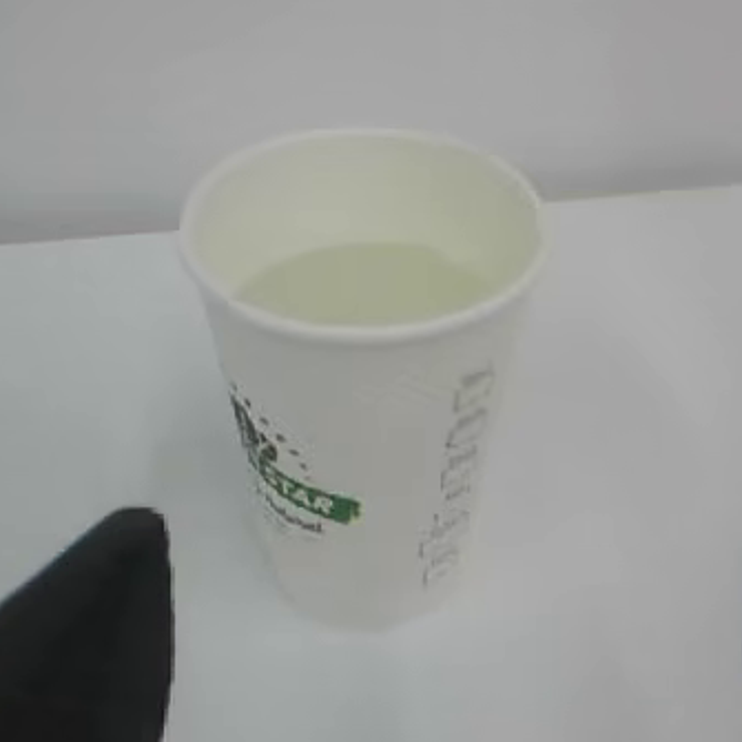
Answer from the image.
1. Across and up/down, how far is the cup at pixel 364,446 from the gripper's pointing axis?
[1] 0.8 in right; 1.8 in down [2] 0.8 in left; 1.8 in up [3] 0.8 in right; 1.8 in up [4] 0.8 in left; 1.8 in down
4
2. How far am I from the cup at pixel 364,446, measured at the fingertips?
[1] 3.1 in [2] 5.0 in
2
